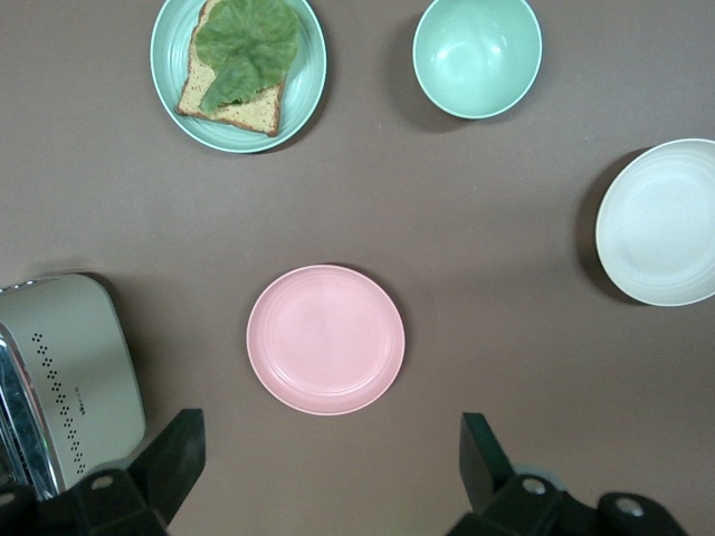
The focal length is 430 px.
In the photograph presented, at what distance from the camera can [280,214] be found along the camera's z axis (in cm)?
53.5

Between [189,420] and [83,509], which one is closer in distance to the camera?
[83,509]

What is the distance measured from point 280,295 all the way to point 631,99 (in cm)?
48.0

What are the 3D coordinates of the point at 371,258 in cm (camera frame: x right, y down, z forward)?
(1.3, -1.8, 54.4)

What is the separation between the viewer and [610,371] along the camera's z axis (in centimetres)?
56.3

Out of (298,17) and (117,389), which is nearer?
(298,17)

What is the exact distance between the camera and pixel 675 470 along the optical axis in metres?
0.584

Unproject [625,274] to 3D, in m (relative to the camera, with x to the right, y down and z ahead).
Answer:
(0.320, 0.002, 0.521)

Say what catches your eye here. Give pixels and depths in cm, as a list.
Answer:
- pale pink plate (325, 338): 55.9 cm

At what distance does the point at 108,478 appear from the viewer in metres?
0.109

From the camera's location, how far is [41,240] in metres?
0.545

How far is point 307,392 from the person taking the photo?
1.857 ft

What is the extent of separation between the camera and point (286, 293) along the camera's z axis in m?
0.545

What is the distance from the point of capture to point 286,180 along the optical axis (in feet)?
1.731

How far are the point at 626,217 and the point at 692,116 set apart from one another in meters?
0.137

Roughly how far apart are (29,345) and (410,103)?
472 millimetres

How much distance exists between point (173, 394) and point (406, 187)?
41.2 cm

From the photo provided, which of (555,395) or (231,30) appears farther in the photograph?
(555,395)
